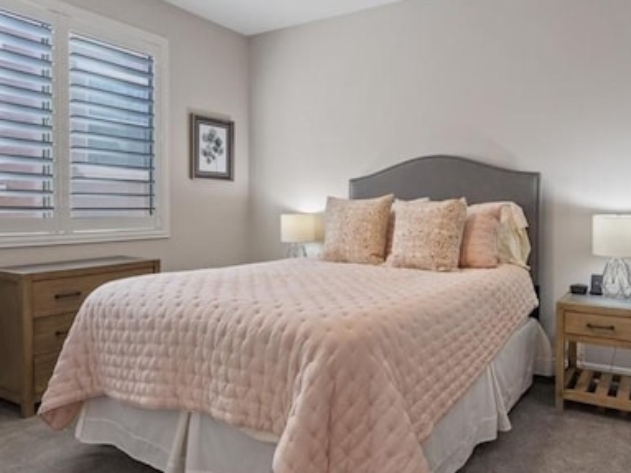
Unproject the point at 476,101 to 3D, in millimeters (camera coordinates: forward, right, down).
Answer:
(3397, 1181, -987)

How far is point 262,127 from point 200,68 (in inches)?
29.2

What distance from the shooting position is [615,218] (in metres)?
2.50

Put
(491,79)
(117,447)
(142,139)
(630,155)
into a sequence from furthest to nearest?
1. (142,139)
2. (491,79)
3. (630,155)
4. (117,447)

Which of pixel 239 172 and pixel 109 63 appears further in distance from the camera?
pixel 239 172

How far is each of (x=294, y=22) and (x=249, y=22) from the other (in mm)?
395

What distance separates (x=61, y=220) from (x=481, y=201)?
2.81 meters

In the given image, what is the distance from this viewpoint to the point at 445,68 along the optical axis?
139 inches

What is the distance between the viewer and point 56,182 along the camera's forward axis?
3.49 metres

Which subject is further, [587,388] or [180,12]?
[180,12]

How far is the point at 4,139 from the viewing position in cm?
321

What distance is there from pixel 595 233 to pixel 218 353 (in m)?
2.09

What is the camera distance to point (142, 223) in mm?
4051

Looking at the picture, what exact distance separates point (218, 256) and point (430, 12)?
9.10ft

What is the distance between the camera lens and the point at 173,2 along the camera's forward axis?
4.09 metres

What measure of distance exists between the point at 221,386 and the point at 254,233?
125 inches

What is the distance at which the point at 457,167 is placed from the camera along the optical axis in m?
3.41

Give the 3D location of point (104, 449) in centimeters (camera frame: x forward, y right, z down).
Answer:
(253, -96, 99)

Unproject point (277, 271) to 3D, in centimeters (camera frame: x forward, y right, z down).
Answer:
(282, -19, 19)

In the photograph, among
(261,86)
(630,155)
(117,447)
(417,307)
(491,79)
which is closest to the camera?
(417,307)

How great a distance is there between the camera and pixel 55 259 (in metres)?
3.51

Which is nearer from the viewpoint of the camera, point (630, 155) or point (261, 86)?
point (630, 155)

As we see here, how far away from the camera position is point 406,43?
374 centimetres
